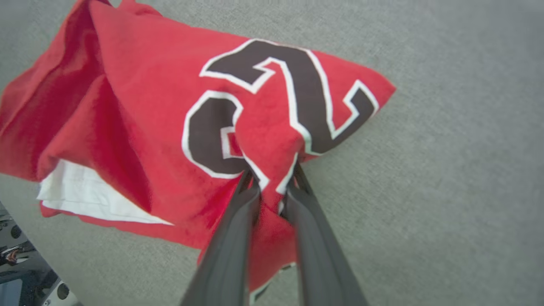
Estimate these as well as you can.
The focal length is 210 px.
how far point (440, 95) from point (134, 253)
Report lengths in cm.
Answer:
approx. 26.4 centimetres
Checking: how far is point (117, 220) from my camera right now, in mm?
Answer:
approx. 143 millimetres
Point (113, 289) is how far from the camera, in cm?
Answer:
approx. 15.4 centimetres
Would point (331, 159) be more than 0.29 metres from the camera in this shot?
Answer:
no
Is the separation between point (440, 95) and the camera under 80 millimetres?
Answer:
no
